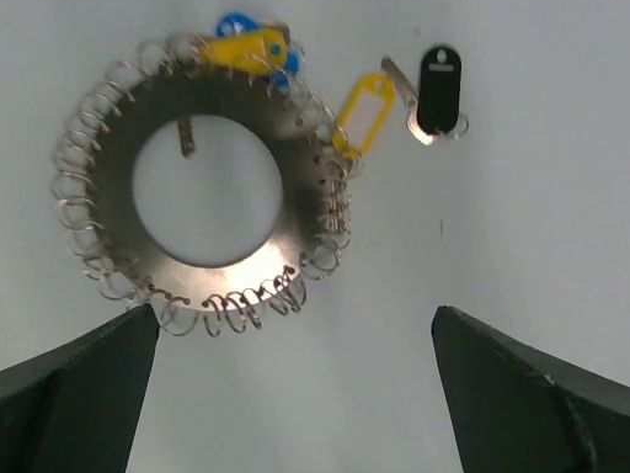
[request] Is there more horizontal room between the black-tagged key near (x=442, y=64) and the right edge of the photo than between it and the left edge?
[reply] No
[request] Suppose the black-tagged key near (x=442, y=64) gets flicked horizontally so it leaves the picture as soon as possible. Does it go left or right?
[reply] Right
